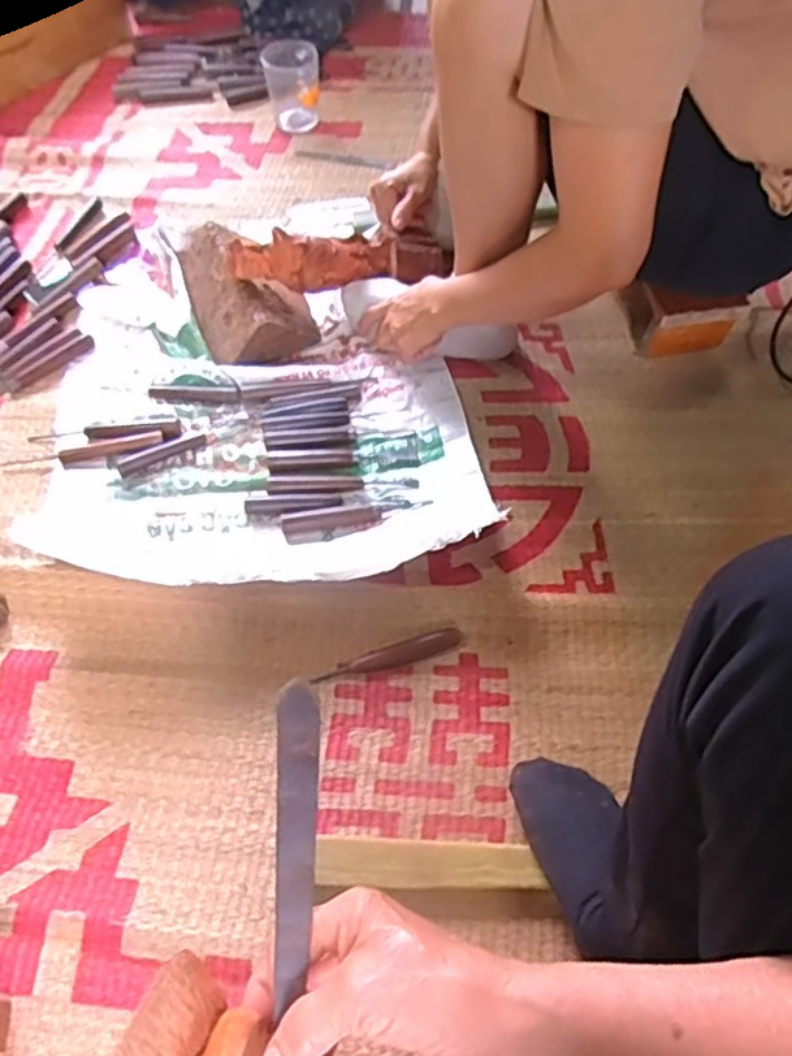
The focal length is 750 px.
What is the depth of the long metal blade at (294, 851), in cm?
36.4
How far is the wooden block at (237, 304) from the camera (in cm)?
95.3
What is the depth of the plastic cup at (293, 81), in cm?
115.9
